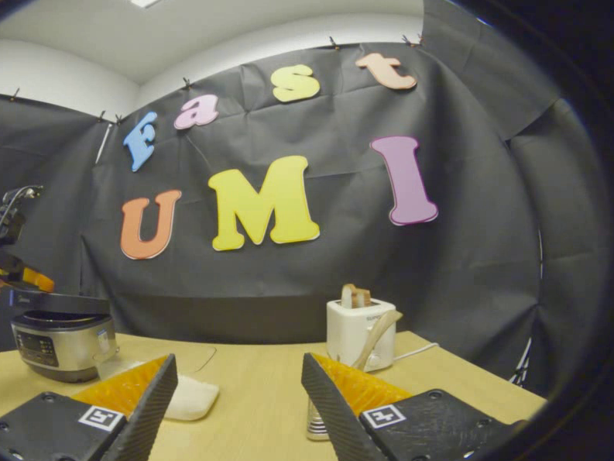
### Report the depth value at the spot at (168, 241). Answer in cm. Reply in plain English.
Along the camera's viewing axis, the spot at (168, 241) is 87.1 cm out.

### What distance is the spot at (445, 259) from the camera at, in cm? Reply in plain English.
The camera sees the spot at (445, 259) at a depth of 70.8 cm.

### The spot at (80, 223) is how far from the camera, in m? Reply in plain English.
In camera coordinates, the spot at (80, 223) has a depth of 0.921 m.

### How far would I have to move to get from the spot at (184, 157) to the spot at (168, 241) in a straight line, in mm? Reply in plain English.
The spot at (168, 241) lies at a distance from the spot at (184, 157) of about 419 mm.

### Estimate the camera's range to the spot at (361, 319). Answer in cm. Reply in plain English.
In this image, the depth of the spot at (361, 319) is roughly 50.4 cm.

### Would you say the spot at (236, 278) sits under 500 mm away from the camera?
No.

